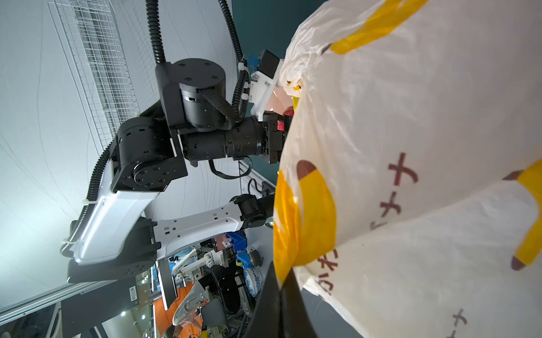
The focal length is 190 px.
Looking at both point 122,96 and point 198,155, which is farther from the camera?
point 122,96

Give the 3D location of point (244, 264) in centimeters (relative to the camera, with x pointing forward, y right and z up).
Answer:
(89.7, -16.2, -45.0)

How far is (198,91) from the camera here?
0.671 feet

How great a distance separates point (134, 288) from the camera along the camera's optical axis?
2.552 feet

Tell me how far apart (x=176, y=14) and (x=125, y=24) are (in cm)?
14.7

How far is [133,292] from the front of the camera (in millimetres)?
773

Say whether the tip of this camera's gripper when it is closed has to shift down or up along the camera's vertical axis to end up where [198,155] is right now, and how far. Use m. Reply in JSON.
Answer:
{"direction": "up", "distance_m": 0.061}

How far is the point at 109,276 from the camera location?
1.048 ft

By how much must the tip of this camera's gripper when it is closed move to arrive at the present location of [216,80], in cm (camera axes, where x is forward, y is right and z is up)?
(11.8, -6.8, 13.8)

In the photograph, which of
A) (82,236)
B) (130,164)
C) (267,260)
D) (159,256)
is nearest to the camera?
(130,164)

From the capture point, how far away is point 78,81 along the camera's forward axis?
51.0 cm

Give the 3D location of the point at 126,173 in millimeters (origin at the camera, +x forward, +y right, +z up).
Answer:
(223, -180, -11)

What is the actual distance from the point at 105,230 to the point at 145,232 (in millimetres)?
99

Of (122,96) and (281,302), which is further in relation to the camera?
(122,96)

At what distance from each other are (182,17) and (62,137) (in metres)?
0.485

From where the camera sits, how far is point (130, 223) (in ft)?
0.947

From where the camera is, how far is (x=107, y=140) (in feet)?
1.910

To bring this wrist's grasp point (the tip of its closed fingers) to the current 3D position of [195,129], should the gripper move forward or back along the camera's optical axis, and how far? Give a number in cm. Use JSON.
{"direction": "forward", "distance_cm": 14.0}

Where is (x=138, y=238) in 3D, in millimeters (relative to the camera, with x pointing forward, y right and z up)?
(357, -264, -133)

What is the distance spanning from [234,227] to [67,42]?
606 millimetres

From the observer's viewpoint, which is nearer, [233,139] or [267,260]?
[233,139]

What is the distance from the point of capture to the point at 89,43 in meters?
0.499

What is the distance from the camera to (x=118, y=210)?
26.1 centimetres

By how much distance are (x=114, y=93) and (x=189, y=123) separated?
0.518m

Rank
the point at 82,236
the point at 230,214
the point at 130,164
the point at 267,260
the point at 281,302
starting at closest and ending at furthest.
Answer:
1. the point at 281,302
2. the point at 130,164
3. the point at 82,236
4. the point at 230,214
5. the point at 267,260

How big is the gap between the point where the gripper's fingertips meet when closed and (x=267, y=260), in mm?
755

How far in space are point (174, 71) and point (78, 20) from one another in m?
0.546
